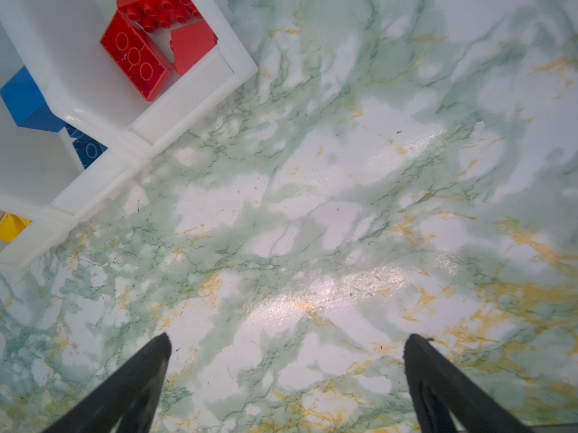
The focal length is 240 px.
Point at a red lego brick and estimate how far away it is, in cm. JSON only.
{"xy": [132, 48], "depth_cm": 20.4}
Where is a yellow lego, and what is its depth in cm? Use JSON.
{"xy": [9, 224], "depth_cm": 27.1}
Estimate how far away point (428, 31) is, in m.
0.169
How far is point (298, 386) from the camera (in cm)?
24.5
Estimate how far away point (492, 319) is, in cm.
18.8
